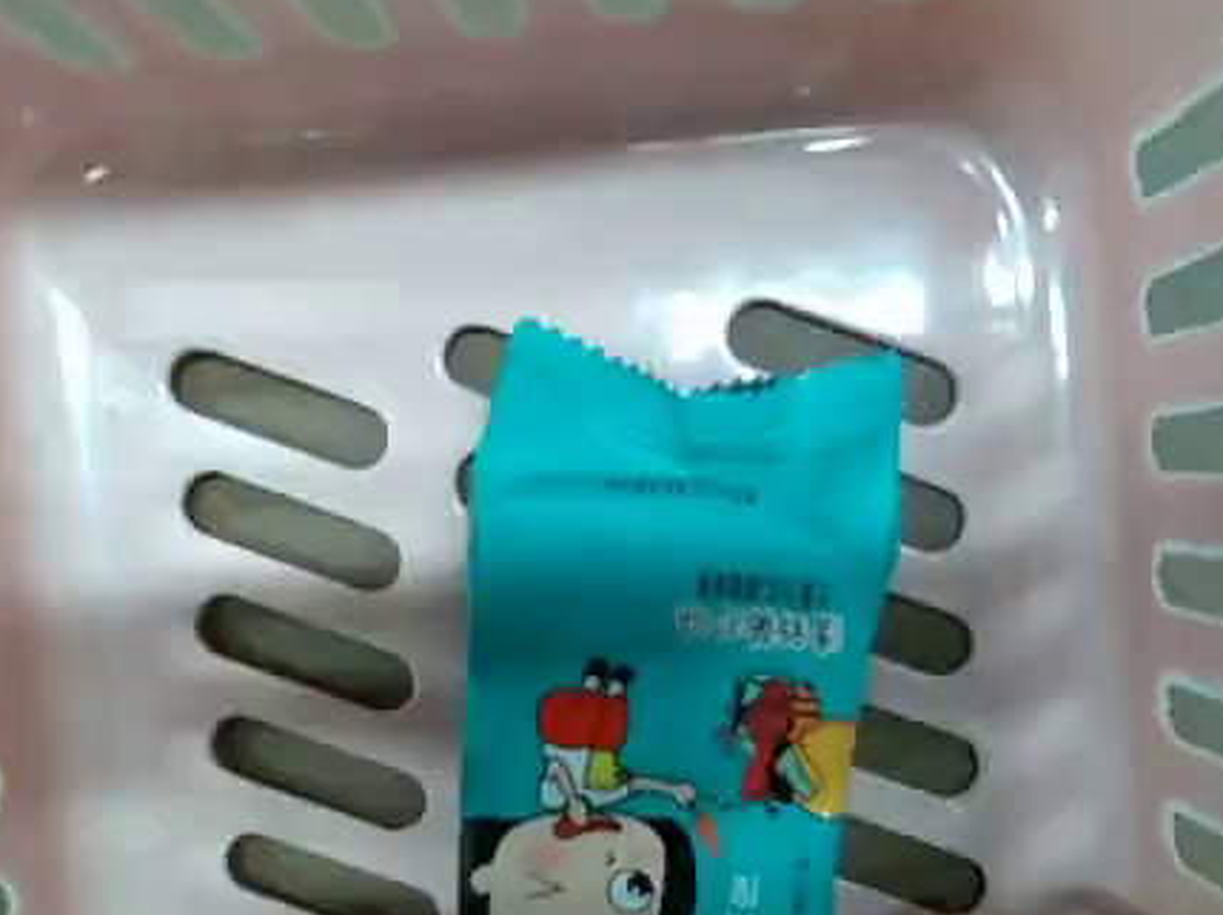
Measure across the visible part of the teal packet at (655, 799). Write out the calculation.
Physical span ≈ 4.3 cm
Edges: (462, 780), (834, 817)
Span in pixels = √((834 - 462)² + (817 - 780)²) = 374 px
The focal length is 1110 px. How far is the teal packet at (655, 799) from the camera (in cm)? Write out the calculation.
Distance from the camera = focal length × physical span / span in pixels = 1110 × 4.3 / 374 = 12.8 cm
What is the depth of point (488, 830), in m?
0.128
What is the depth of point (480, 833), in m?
0.127
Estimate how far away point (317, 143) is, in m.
0.151
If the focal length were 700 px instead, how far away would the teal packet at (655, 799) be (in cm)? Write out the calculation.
Distance from the camera = focal length × physical span / span in pixels = 700 × 4.3 / 374 = 8.0 cm
